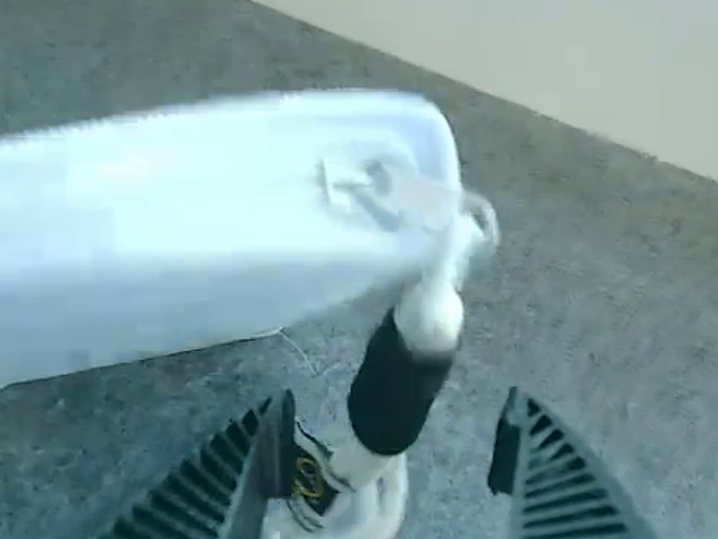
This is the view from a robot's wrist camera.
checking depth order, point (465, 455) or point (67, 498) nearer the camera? Point (67, 498) is the nearer one.
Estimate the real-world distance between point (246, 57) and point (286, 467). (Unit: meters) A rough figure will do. About 0.39m, straight-line.
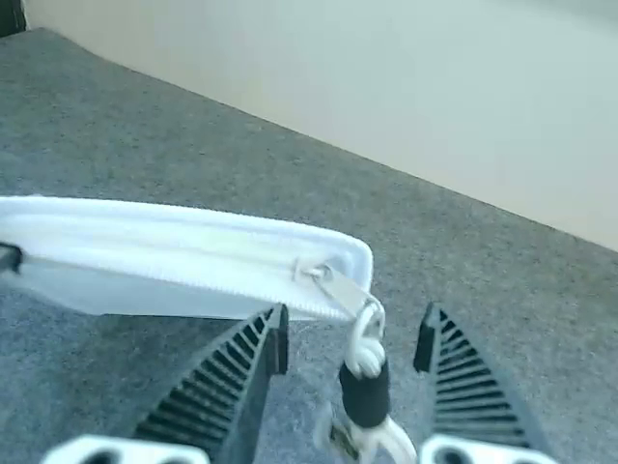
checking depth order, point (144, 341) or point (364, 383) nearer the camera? Point (364, 383) is the nearer one.
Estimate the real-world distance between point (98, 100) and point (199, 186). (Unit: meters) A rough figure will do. About 0.21m, straight-line.
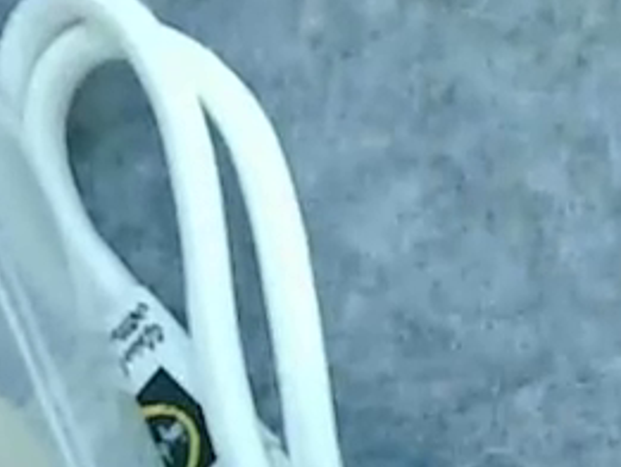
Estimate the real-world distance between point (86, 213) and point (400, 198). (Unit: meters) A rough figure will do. About 0.04m, straight-line.
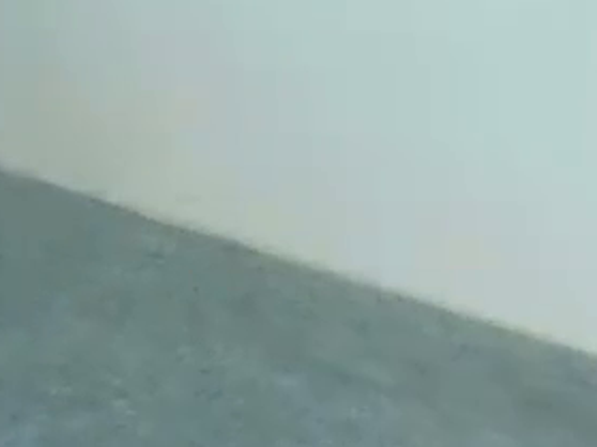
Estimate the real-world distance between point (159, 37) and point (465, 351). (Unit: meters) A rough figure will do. About 0.25m, straight-line.
